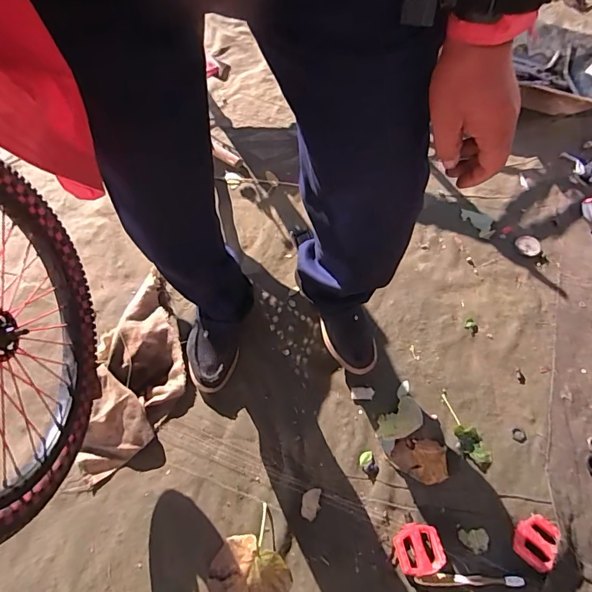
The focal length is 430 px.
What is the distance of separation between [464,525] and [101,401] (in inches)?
28.15

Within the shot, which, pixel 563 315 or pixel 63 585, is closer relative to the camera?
pixel 63 585

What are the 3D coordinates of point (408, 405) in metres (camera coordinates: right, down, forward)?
(0.227, 0.221, 0.871)

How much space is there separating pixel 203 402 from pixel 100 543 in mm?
296

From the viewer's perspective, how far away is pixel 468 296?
100.1 cm

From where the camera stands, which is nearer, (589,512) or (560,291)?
(589,512)

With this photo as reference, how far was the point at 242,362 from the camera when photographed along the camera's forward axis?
0.917m

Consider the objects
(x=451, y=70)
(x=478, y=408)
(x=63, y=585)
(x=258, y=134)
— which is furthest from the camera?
(x=258, y=134)

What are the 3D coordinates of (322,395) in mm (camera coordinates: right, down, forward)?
(55, 207, 898)

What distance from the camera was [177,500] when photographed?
0.799 metres

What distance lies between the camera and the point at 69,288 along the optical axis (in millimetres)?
753

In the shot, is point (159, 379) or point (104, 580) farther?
point (159, 379)

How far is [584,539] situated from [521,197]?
2.619 feet

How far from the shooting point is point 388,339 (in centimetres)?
95.4

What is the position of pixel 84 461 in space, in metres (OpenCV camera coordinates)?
(-0.398, 0.312, 0.812)

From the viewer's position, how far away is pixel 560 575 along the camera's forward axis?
714 millimetres

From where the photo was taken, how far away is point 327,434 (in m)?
0.857

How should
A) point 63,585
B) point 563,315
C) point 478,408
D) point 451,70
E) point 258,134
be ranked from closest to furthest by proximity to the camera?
point 451,70 → point 63,585 → point 478,408 → point 563,315 → point 258,134

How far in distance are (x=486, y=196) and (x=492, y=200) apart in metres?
0.019

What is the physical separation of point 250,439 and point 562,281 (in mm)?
801

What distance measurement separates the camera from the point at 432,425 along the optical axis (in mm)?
850

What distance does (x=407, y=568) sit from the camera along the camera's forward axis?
0.729 meters

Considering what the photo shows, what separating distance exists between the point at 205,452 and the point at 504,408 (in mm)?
603
